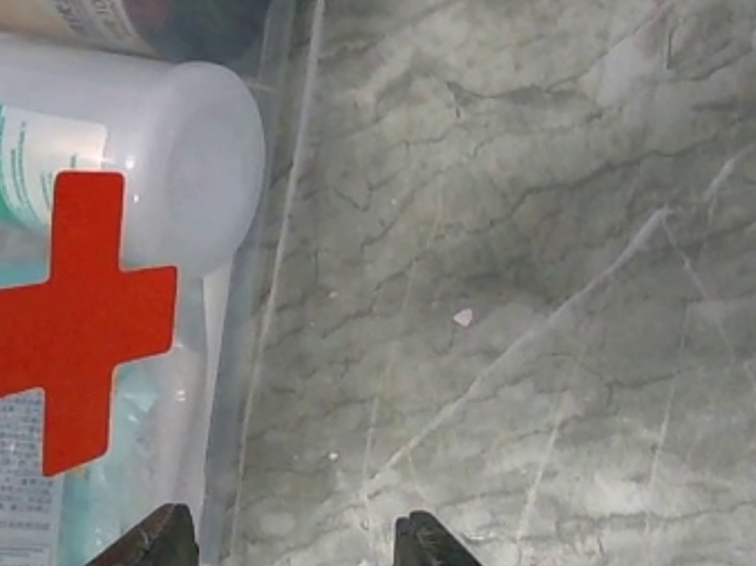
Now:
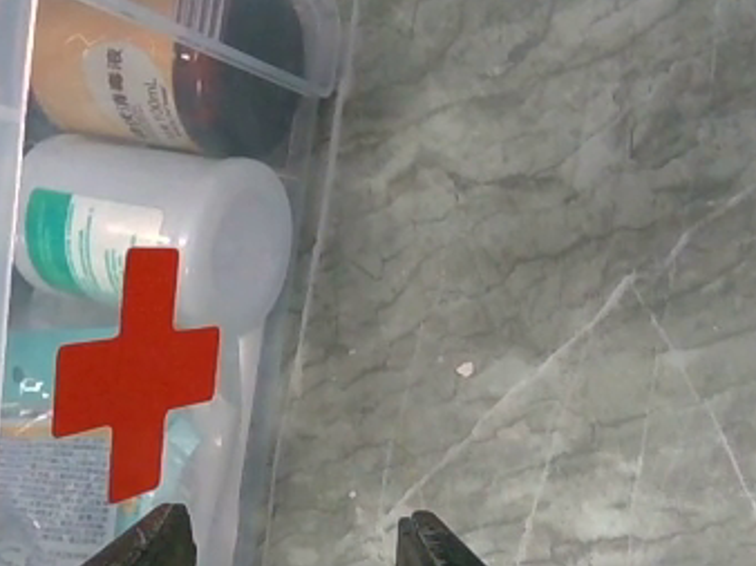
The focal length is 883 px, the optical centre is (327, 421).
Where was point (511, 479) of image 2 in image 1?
[513, 445]
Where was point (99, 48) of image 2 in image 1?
out of view
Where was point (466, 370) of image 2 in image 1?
[464, 318]
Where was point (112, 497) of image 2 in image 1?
[51, 468]
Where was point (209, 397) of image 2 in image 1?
[166, 347]
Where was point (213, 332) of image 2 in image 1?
[169, 272]
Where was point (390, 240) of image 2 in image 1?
[378, 164]
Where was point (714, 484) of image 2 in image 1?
[749, 457]
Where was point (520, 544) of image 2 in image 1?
[521, 518]
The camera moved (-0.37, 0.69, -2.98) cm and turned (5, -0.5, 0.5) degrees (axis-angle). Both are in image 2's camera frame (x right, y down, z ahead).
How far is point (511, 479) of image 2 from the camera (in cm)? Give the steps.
Same point in image 1: (513, 445)
Lens distortion: small
With the camera's turn undone = (513, 445) rotated by (-5, 0.5, -0.5) degrees = (523, 521)
Parallax in y = 521 − 479 = 42 px
Pixels from centre = 521 − 421 = 100 px
Depth = (focal length × move down − pixels from centre × move ahead) / parallax = (883 × 0.69 − 100 × (-2.98)) / 42 = (609.27 − (-298)) / 42 = 907.27 / 42 = 21.6 cm
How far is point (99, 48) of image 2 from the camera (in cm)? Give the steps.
Same point in image 1: out of view, so can't triangulate
Depth by eye ≈ 21.2 cm
